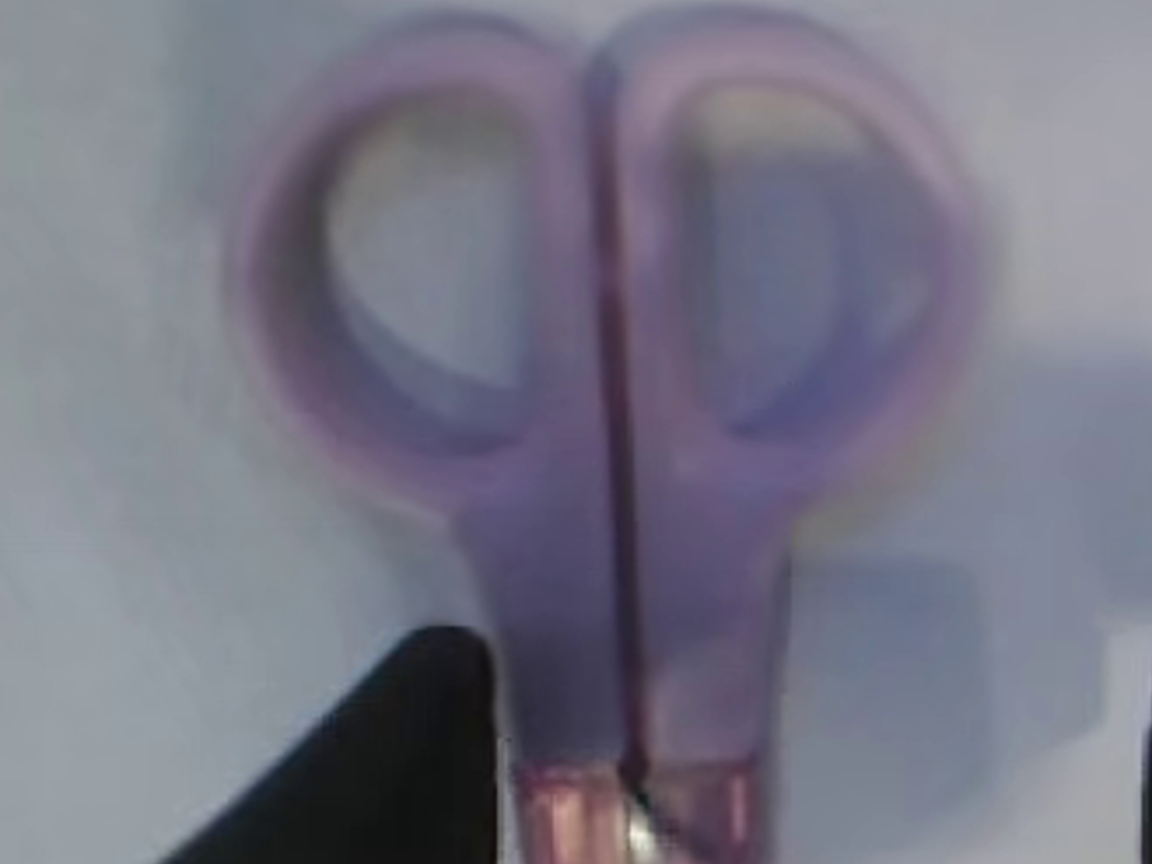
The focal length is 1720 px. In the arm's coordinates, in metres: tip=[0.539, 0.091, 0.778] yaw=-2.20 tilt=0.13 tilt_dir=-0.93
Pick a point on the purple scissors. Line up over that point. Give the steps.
Purple scissors: pixel (625, 529)
Where the gripper would land: (817, 680)
Offset right in the picture ~ -0.014 m
Offset up in the picture ~ 0.014 m
Picture right, in the arm's axes = (cos(yaw), sin(yaw)) = (cos(-2.20), sin(-2.20)) = (-0.589, -0.808)
Picture up, in the arm's axes = (-sin(yaw), cos(yaw)) = (0.808, -0.589)
Move = offset right * picture right + offset up * picture up = -0.014 * (-0.589, -0.808) + 0.014 * (0.808, -0.589) = (0.020, 0.003) m
Target = tip + move = (0.539, 0.091) + (0.020, 0.003) = (0.559, 0.094) m
Length of the move = sqrt(0.020**2 + 0.003**2) = 0.02022 m
Lined up already (within 0.02 m)? 0.02022 >= 0.02, so no
